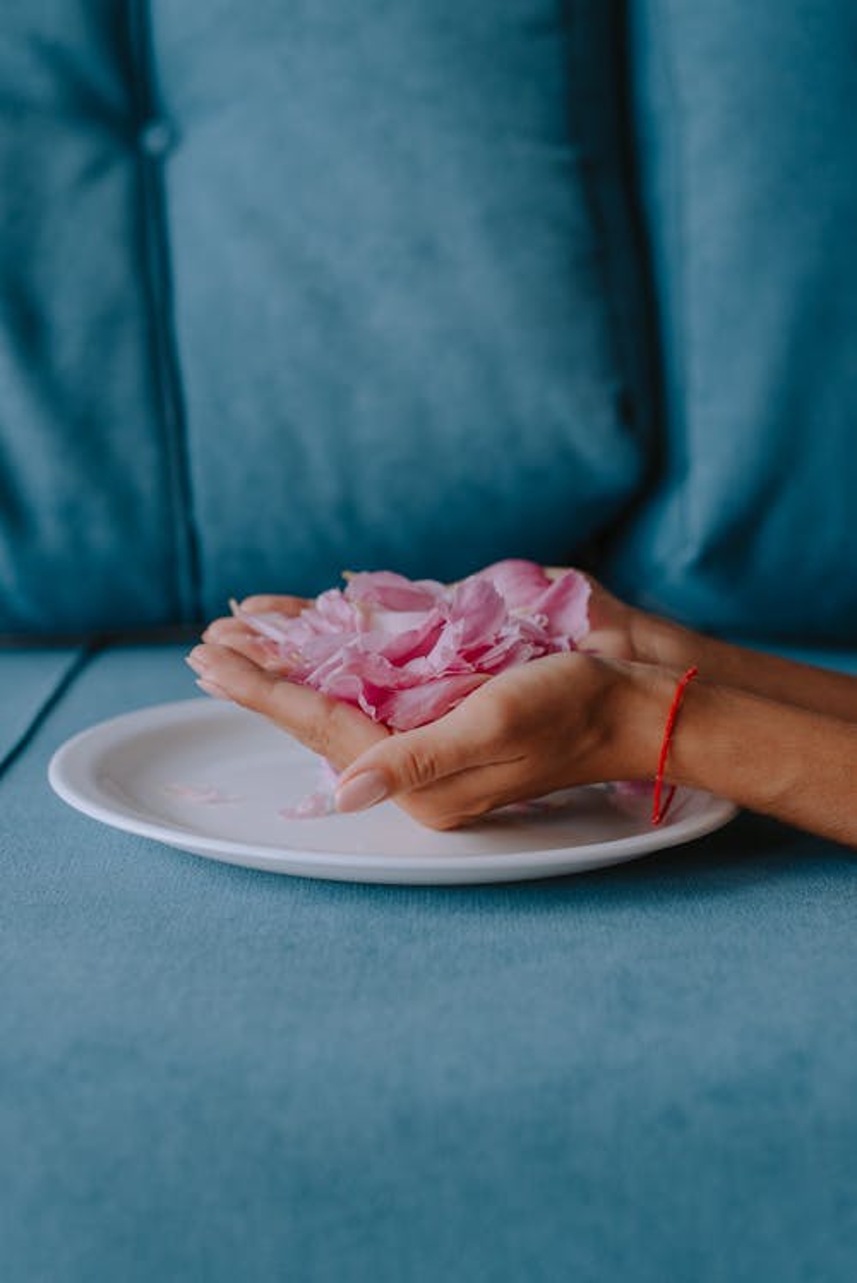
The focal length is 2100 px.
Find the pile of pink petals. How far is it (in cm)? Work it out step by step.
Pixel: (425, 636)
Edge pixels: (278, 660), (587, 612)
Apparent span = sqrt((587 - 278)^2 + (660 - 612)^2) = 313 px
True span ≈ 11.7 cm
Depth = focal length * true span / apparent span = 2100 * 11.7 / 313 = 78.5 cm
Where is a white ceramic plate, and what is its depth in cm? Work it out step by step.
Pixel: (266, 776)
Edge pixels: (50, 766), (724, 823)
Apparent span = sqrt((724 - 50)^2 + (823 - 766)^2) = 676 px
True span ≈ 26.0 cm
Depth = focal length * true span / apparent span = 2100 * 26.0 / 676 = 80.8 cm
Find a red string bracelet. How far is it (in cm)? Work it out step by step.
Pixel: (665, 749)
Edge pixels: (653, 823), (689, 668)
Apparent span = sqrt((689 - 653)^2 + (823 - 668)^2) = 159 px
True span ≈ 6.0 cm
Depth = focal length * true span / apparent span = 2100 * 6.0 / 159 = 79.2 cm
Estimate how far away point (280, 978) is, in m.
0.678
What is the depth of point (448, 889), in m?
0.746
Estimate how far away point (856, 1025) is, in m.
0.650
